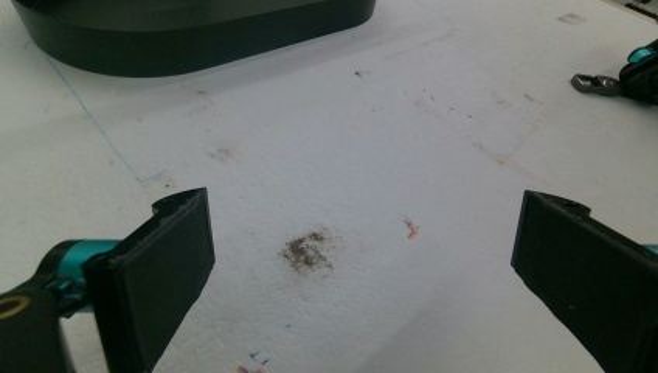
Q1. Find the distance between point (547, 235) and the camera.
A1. 8.6 cm, roughly.

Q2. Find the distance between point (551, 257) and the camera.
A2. 8.4 cm, roughly.

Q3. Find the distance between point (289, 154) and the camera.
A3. 19.0 cm, roughly.

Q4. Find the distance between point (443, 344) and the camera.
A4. 13.7 cm, roughly.

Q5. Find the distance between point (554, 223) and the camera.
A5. 8.3 cm, roughly.

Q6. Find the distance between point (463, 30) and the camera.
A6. 34.3 cm, roughly.

